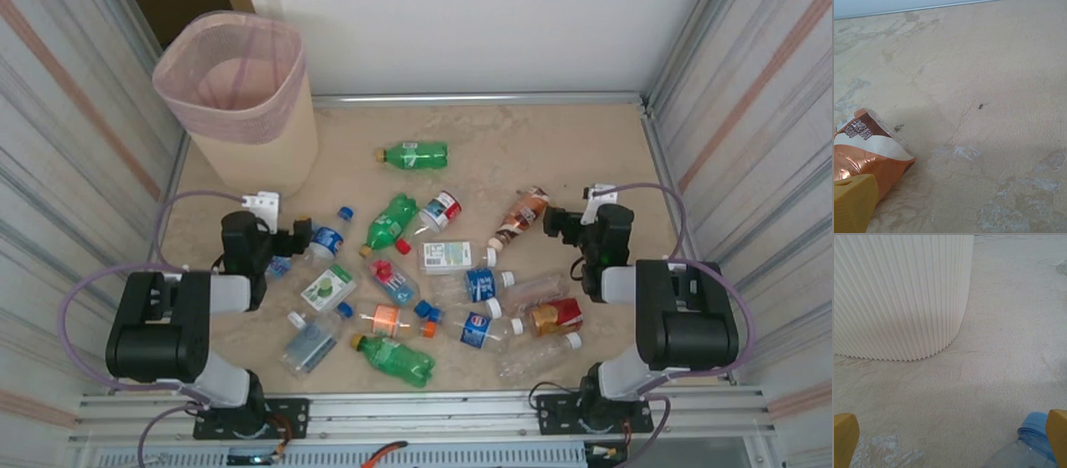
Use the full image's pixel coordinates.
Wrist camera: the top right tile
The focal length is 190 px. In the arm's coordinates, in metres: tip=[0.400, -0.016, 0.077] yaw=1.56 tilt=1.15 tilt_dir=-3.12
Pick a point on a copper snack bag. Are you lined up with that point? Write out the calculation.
Copper snack bag: at (860, 150)
Spot straight below the gripper: (979, 214)
Error right in the image: about -0.068 m
Error up in the image: about 0.023 m
Image right, in the arm's axes = (cos(yaw), sin(yaw)) = (cos(1.56), sin(1.56)) = (0.011, 1.000)
Image up, in the arm's axes = (-sin(yaw), cos(yaw)) = (-1.000, 0.011)
Move = error right * image right + error up * image up = -0.068 * (0.011, 1.000) + 0.023 * (-1.000, 0.011) = (-0.024, -0.068) m
New position = tip + move = (0.400, -0.016) + (-0.024, -0.068) = (0.376, -0.084) m
Length of the move = sqrt((-0.024)^2 + (-0.068)^2) = 0.072 m
Lined up (within 0.02 m)? 0.072 >= 0.02, so no
